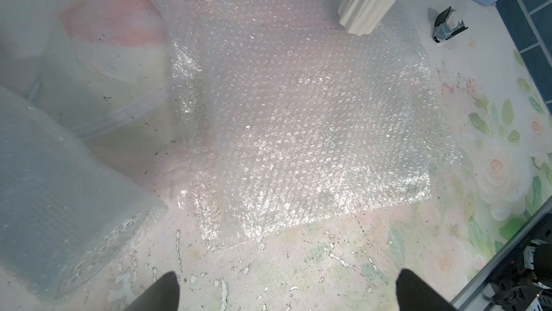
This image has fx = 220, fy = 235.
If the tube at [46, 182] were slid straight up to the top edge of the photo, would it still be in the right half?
no
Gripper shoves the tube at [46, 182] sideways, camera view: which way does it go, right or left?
left
